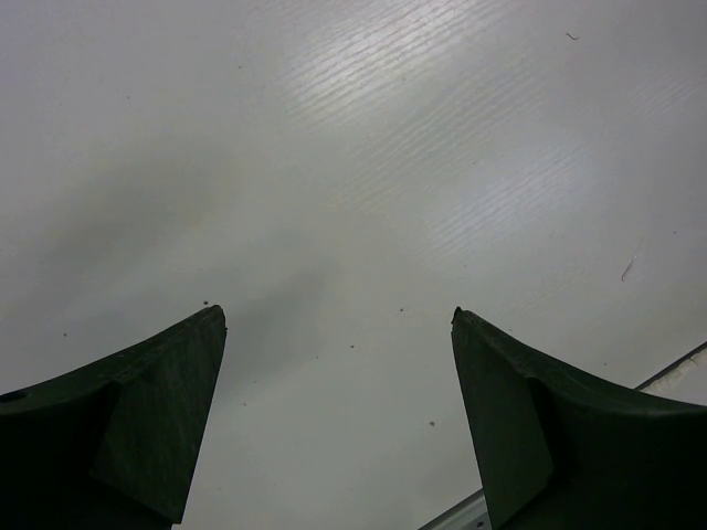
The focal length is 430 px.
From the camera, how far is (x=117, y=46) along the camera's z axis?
22.2 cm

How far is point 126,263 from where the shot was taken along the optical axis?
0.25m

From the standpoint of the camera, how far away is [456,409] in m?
0.33

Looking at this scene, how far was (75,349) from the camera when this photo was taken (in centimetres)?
26.2

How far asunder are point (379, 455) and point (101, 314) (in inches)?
8.66

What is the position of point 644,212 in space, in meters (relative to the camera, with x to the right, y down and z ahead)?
(0.213, -0.039, 0.318)

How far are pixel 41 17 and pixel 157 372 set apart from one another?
21.7 cm

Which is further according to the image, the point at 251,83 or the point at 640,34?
the point at 640,34

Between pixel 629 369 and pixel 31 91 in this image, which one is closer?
pixel 31 91

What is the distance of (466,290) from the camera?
1.002 ft

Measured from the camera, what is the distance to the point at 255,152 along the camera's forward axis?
0.25m

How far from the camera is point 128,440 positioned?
0.285 ft

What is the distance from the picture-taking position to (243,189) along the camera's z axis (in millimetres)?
255

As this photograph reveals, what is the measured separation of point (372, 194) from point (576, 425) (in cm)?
21.8

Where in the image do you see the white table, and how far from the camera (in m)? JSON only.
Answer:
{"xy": [333, 133], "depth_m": 0.256}

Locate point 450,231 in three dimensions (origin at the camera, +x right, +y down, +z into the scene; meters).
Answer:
(0.062, -0.023, 0.290)

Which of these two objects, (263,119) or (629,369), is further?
(629,369)

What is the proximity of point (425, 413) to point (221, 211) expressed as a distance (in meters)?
0.21
